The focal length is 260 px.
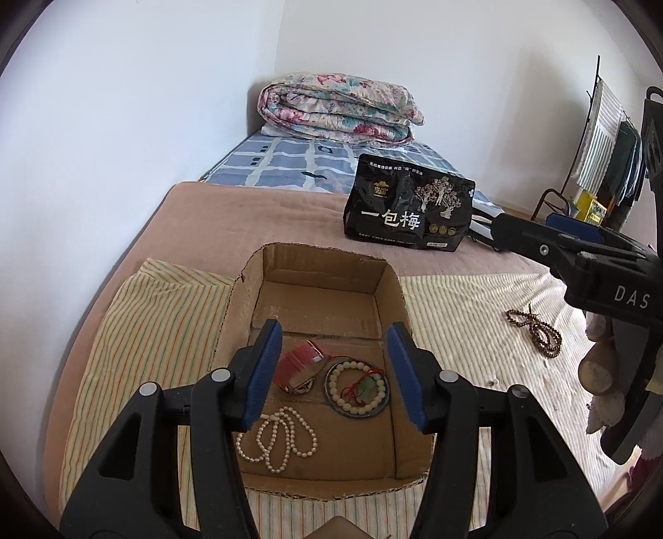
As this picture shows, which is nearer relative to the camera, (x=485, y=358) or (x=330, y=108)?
(x=485, y=358)

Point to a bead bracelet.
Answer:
[359,388]

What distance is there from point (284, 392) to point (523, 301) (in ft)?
1.481

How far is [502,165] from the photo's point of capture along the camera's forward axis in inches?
62.46

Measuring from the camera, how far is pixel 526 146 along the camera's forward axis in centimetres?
145.4

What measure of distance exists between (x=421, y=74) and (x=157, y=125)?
1535mm

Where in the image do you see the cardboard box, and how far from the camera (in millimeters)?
(245, 303), 266 millimeters

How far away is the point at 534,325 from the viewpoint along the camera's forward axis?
1.102 feet

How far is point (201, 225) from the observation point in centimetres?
41.4

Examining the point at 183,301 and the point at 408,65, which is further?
the point at 408,65

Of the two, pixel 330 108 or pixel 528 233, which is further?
pixel 330 108

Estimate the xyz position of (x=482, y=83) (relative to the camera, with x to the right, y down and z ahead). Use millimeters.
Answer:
(1027, -1219, 1198)

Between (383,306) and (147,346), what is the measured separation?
0.952 ft

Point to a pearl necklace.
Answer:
(278, 440)

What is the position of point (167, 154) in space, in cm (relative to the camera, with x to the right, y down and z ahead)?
(-35.3, -23.0, 42.7)

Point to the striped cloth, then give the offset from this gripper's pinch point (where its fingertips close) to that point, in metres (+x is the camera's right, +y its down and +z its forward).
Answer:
[158,332], offset (-0.204, 0.048, 0.109)

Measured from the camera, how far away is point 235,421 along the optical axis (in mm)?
62

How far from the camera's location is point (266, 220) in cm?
46.1

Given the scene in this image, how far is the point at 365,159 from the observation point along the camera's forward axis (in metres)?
0.394

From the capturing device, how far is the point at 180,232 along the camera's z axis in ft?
1.281

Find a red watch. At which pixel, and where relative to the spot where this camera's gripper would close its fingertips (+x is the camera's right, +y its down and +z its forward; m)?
(301,365), offset (-0.026, 0.052, 0.069)

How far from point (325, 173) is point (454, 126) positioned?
1312 millimetres
